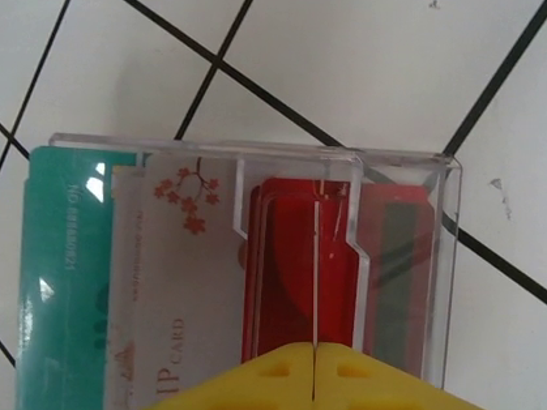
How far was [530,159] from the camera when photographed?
0.15 m

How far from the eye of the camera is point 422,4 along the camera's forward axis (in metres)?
0.17

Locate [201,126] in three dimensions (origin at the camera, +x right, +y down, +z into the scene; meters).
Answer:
(-0.030, -0.033, 0.217)

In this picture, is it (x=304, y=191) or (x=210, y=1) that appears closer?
(x=304, y=191)

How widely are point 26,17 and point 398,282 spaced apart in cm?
24.0

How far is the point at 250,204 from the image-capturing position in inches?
5.81

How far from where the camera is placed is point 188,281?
0.513ft

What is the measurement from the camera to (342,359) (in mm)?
83

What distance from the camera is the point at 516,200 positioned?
0.15 metres

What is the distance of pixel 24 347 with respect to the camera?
168mm

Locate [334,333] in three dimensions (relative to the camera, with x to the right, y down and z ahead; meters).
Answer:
(0.017, 0.035, 0.142)

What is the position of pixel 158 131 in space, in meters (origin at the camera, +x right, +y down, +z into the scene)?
(-0.050, -0.032, 0.229)

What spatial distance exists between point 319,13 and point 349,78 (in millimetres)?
28

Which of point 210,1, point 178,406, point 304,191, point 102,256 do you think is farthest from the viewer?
point 210,1

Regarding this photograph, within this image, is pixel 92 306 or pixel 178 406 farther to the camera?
pixel 92 306

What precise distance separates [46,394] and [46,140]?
14.3 cm

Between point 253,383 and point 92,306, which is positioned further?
point 92,306

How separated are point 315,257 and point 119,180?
0.07 meters

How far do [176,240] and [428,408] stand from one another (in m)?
0.10

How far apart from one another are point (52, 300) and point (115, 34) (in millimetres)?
132

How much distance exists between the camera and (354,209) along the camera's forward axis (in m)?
0.14

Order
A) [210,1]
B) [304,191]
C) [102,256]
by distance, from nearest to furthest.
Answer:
[304,191] < [102,256] < [210,1]

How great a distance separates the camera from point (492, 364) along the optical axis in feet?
0.53
